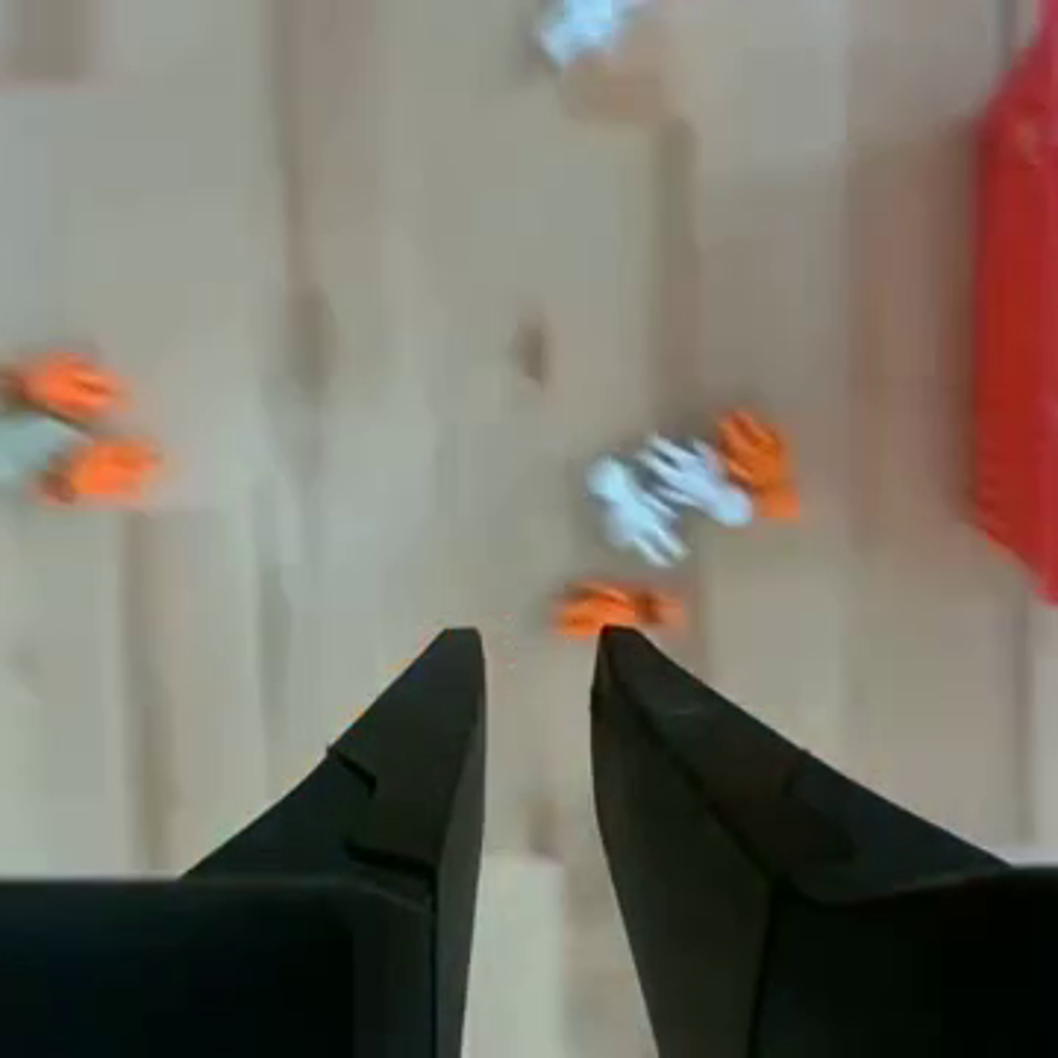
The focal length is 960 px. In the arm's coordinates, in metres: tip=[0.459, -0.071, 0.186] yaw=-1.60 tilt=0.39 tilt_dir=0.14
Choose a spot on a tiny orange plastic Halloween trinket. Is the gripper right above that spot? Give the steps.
Tiny orange plastic Halloween trinket: at (592, 601)
Going straight down, the gripper lands at: (542, 602)
Offset right in the picture ≈ 0.014 m
Offset up in the picture ≈ 0.000 m
Picture right, in the arm's axes = (cos(yaw), sin(yaw)) = (cos(-1.60), sin(-1.60)) = (-0.029, -1.000)
Picture up, in the arm's axes = (-sin(yaw), cos(yaw)) = (1.000, -0.029)
Move = offset right × picture right + offset up × picture up = 0.014 × (-0.029, -1.000) + 0.000 × (1.000, -0.029) = (0.000, -0.014) m
New position = tip + move = (0.459, -0.071) + (0.000, -0.014) = (0.459, -0.085) m
Distance to move = √(0.000² + (-0.014)²) = 0.014 m
Lined up (within 0.02 m)? 0.014 < 0.02, so yes
